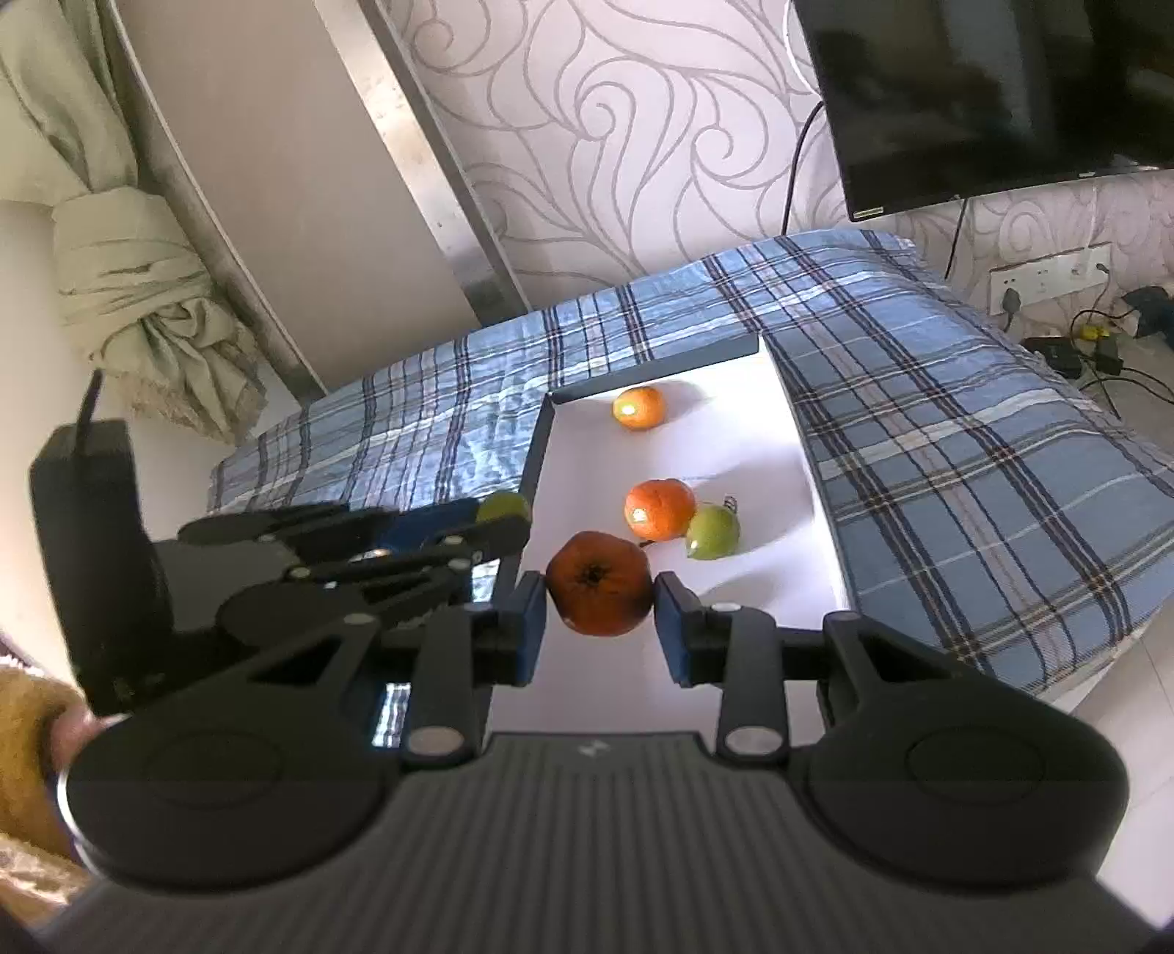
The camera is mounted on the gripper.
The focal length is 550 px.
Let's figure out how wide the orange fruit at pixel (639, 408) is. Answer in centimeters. 4.0 cm
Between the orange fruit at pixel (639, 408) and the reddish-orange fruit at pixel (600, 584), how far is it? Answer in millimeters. 264 mm
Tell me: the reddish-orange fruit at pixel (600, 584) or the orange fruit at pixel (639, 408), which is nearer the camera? The reddish-orange fruit
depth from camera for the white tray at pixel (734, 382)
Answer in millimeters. 387 mm
